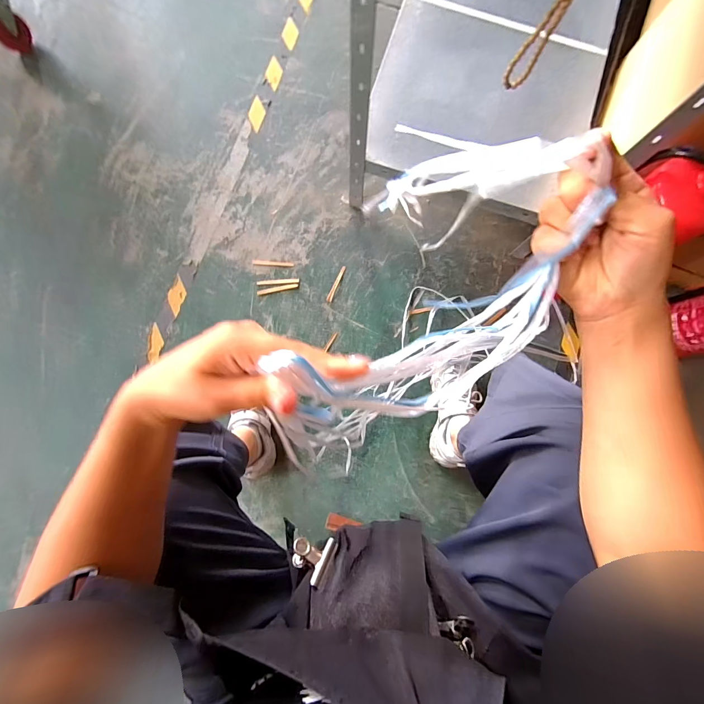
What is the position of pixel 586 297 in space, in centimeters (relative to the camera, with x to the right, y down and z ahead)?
(18.5, -4.3, 26.8)

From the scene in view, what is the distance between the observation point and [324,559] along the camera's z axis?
18.10 inches

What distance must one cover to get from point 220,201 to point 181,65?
1.556 feet

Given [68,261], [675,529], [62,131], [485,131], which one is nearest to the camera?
[675,529]

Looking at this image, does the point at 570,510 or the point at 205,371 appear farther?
the point at 570,510

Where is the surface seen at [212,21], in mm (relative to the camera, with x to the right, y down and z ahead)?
(-437, -1037, 1067)

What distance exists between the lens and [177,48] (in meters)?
1.039

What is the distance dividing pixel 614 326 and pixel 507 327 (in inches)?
3.14

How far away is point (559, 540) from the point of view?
348 millimetres

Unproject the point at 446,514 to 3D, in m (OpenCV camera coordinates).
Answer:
(0.232, 0.398, 0.833)

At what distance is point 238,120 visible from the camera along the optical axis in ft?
3.265

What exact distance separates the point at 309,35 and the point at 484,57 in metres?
0.569

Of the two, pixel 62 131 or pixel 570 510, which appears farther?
pixel 62 131

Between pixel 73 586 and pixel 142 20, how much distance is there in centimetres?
153.4

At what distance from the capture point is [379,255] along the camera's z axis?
3.041ft

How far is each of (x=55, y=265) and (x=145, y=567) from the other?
0.941 meters

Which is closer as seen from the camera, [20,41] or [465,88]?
[465,88]

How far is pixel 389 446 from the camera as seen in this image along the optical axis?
0.865 m

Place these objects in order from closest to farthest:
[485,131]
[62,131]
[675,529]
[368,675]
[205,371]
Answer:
[205,371], [368,675], [675,529], [485,131], [62,131]

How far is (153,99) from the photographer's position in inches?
38.54

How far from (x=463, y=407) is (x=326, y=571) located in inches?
17.87

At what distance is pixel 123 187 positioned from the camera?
942 millimetres

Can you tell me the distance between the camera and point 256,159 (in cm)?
96.3
